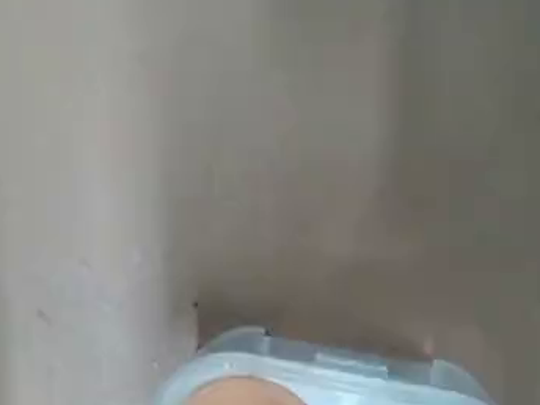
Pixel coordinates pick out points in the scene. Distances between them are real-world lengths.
What's the as-the-crow-flies distance from pixel (321, 176) to pixel (68, 85)? Answer: distance from pixel (321, 176) to pixel (68, 85) is roughly 8.2 cm
Under 44 cm from the camera, pixel (474, 112)? (yes/no) Answer: yes
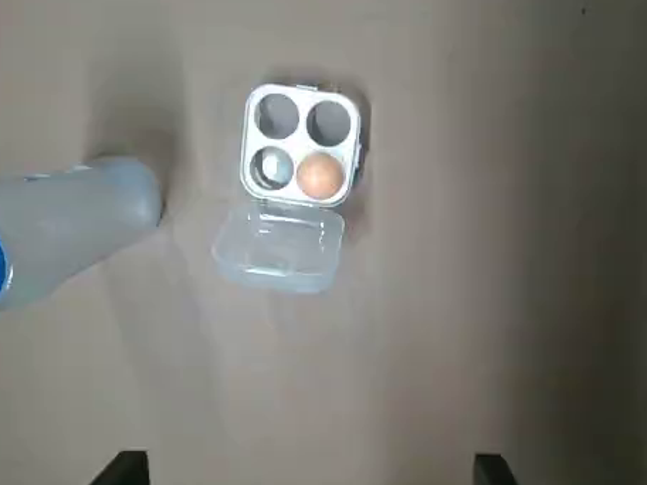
What's the as-the-crow-flies distance from pixel (612, 284) to pixel (403, 407)? Answer: distance from pixel (612, 284) to pixel (403, 407) is roughly 25.1 cm
Under 71 cm from the camera, pixel (63, 182)? (yes/no) Answer: yes
